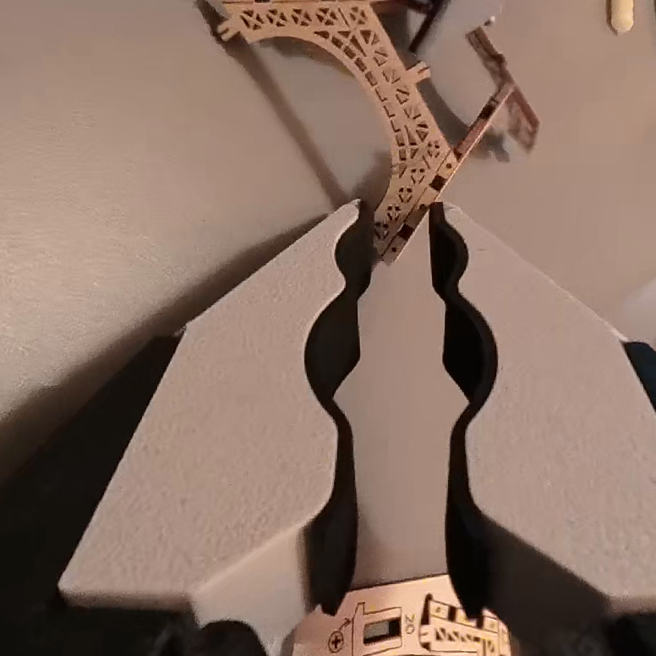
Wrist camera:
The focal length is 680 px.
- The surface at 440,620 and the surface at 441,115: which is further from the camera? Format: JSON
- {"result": "surface at 441,115"}
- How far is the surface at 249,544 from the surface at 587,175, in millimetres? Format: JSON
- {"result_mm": 219}
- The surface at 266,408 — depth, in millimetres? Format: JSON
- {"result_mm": 85}
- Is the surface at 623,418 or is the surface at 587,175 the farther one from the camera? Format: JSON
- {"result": "surface at 587,175"}
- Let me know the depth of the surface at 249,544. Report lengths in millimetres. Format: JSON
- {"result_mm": 70}
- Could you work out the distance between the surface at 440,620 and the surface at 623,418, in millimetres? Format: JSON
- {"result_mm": 94}
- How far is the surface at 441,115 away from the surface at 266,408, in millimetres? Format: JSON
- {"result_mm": 132}
